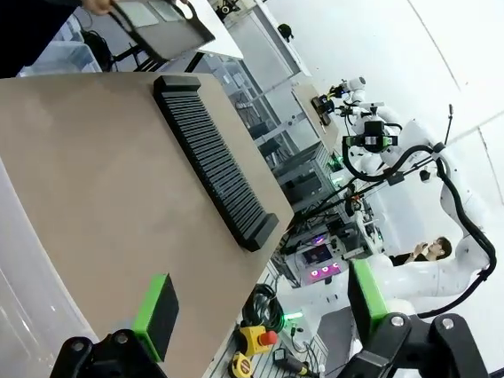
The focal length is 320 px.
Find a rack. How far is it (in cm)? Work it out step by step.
Pixel: (214, 161)
Opposite edges: (168, 75), (264, 244)
Size in the image = sqrt((264 - 168)^2 + (244 - 75)^2) = 194 px
Actual size ≈ 48.5 cm
Depth = focal length * actual size / size in the image = 320 * 48.5 / 194 = 80.0 cm
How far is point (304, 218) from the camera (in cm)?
237.4
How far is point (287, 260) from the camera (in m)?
2.755
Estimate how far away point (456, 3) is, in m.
2.385
